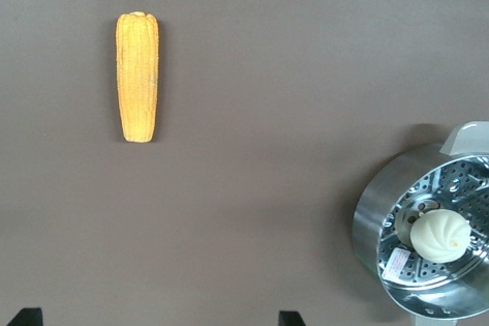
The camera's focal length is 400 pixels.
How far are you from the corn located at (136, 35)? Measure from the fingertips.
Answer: around 37cm
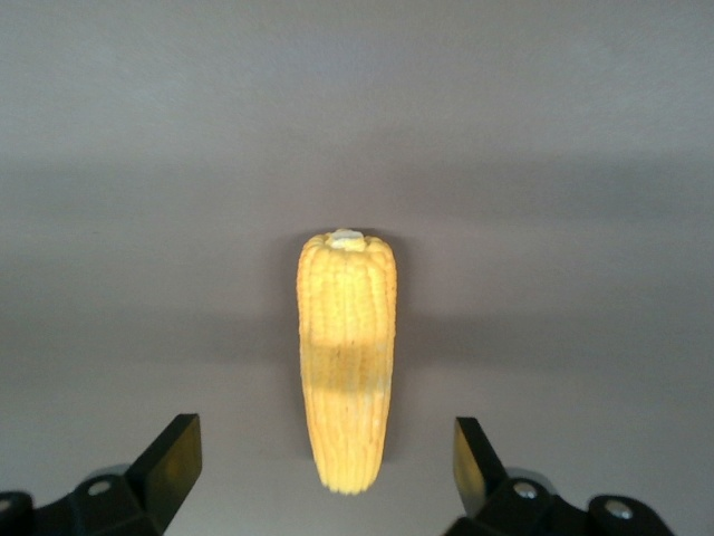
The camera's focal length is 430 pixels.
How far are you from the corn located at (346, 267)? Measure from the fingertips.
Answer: around 7cm
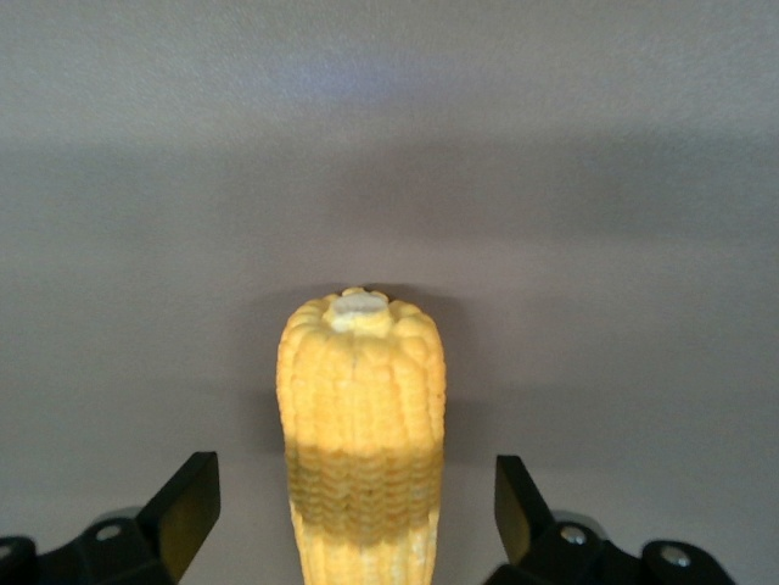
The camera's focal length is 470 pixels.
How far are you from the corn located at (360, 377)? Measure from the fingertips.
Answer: around 6cm
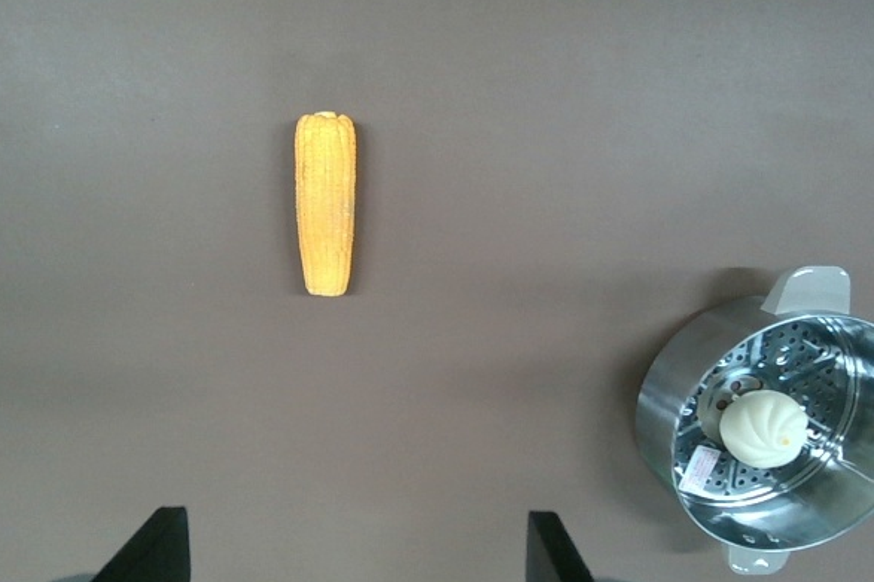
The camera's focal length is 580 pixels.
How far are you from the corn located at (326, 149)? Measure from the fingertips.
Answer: around 36cm
